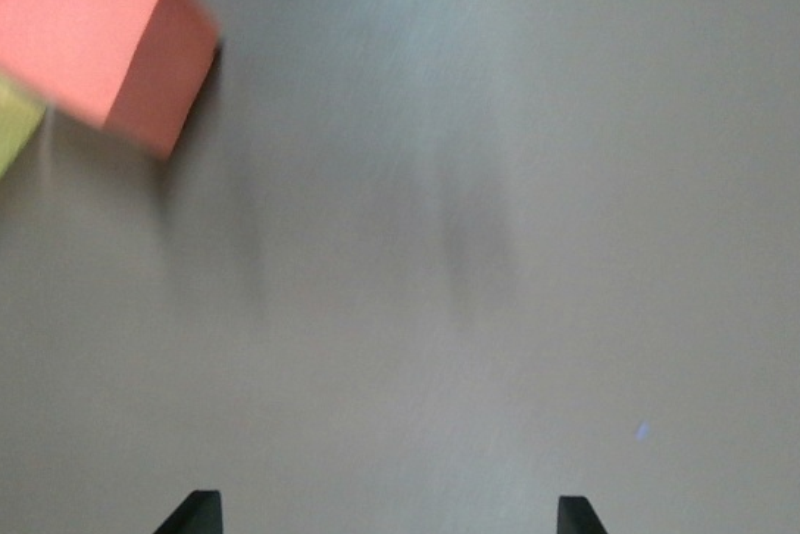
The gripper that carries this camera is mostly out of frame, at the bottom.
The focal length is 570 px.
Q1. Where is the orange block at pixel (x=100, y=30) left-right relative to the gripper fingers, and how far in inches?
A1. Left: 4.3 in.

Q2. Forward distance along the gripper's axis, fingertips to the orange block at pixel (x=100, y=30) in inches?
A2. ~2.3 in.

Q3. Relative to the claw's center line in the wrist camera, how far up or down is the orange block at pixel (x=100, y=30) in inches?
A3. Up: 6.3 in.

